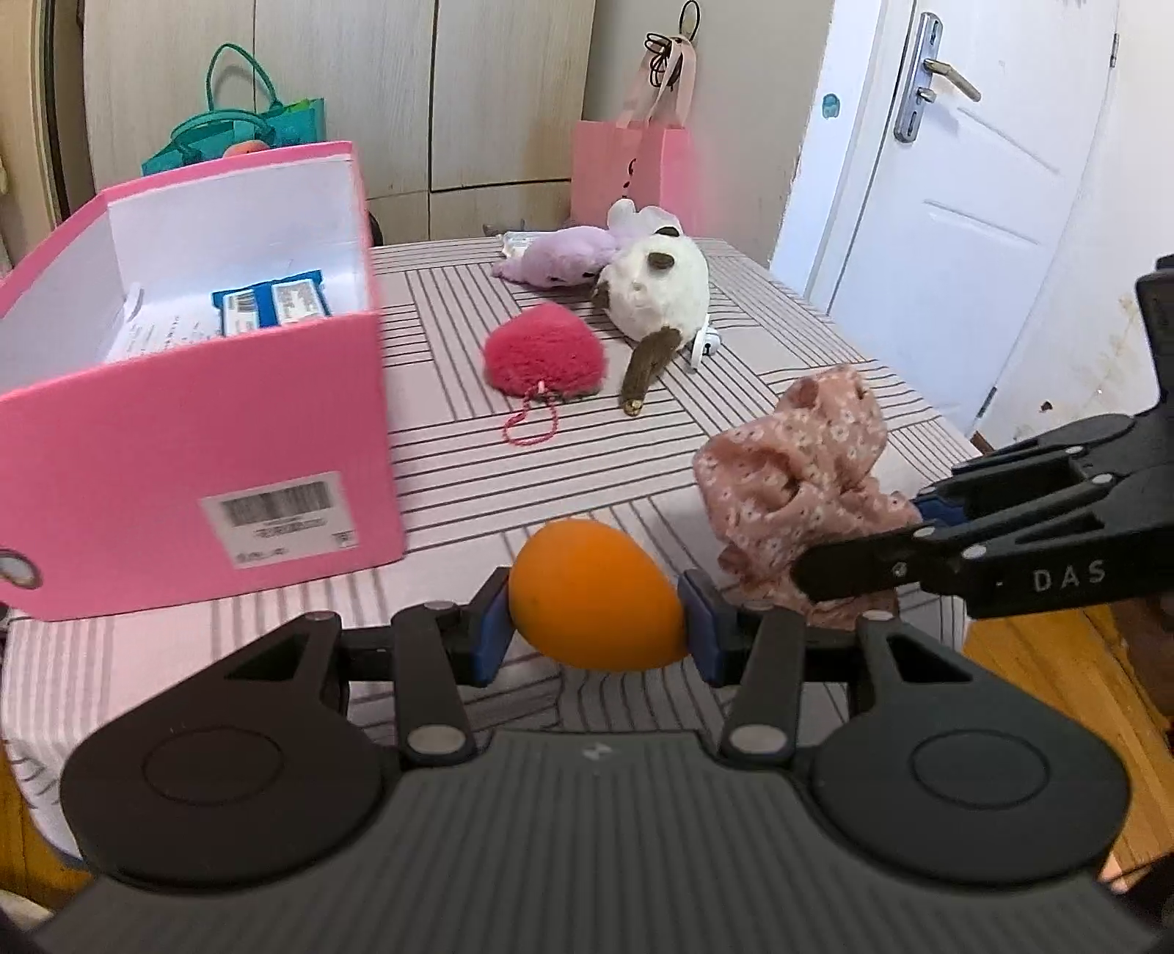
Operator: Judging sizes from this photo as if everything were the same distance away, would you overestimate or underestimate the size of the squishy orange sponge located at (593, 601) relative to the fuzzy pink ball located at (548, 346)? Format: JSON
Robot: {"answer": "overestimate"}
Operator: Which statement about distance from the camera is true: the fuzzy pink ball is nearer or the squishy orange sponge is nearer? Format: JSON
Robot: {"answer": "the squishy orange sponge is nearer"}
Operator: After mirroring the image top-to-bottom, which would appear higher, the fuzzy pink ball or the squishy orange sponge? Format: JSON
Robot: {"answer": "the squishy orange sponge"}
